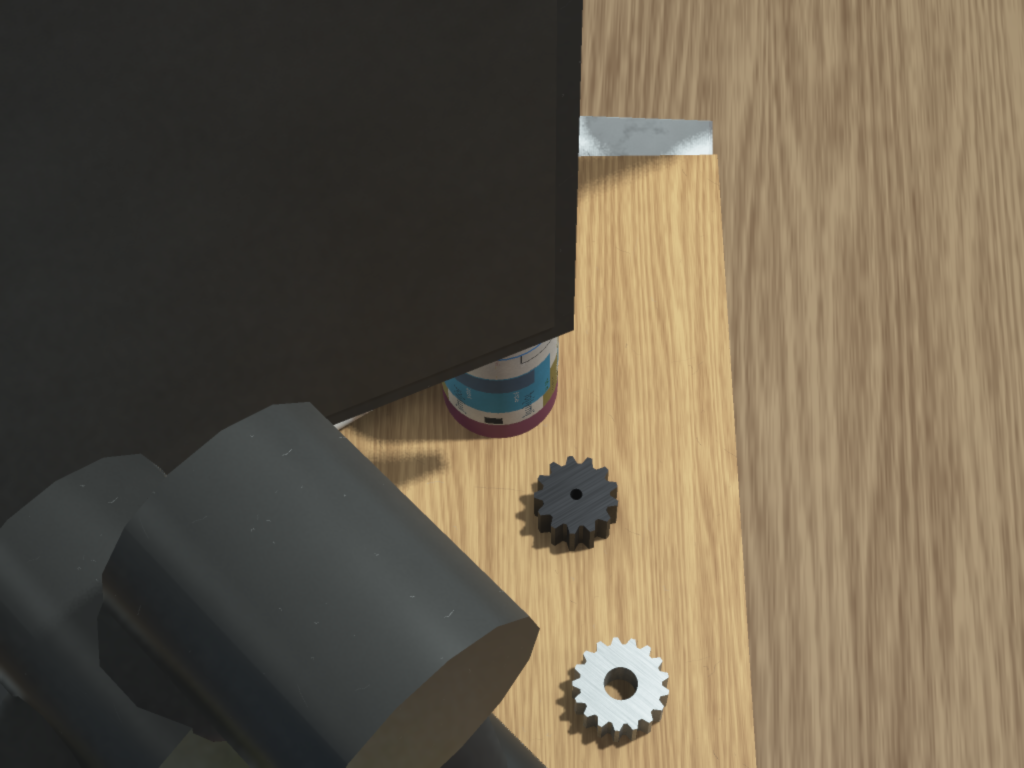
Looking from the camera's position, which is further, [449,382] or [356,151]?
[449,382]

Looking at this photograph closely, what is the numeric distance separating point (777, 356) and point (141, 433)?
3.170 feet

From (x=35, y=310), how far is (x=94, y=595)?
0.17 meters

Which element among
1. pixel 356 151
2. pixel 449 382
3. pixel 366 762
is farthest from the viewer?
pixel 449 382

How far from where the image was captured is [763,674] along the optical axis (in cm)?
145.9

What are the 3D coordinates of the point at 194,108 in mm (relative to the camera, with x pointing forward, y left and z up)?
(539, 92, 80)

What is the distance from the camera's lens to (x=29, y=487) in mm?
688

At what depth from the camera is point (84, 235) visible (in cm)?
56.9

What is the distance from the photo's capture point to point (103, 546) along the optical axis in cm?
45.8

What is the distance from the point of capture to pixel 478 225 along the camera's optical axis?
2.172 ft

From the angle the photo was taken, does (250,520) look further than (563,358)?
No

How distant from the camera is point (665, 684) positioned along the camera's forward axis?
823mm

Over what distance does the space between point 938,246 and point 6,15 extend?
1.26 m

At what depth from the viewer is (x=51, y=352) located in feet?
2.02

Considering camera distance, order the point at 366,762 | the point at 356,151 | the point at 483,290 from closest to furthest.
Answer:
the point at 366,762 < the point at 356,151 < the point at 483,290

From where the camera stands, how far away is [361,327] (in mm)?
690

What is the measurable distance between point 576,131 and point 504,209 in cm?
4.2

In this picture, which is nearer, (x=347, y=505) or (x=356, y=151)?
(x=347, y=505)

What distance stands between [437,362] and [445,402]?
0.16 metres

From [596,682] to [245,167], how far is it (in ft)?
1.09

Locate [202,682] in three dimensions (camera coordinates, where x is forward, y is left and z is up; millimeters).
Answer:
(399, 66, -64)

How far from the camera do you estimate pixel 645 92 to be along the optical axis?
1.71 meters

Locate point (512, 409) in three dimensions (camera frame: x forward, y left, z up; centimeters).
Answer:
(86.1, 0.0, -1.2)
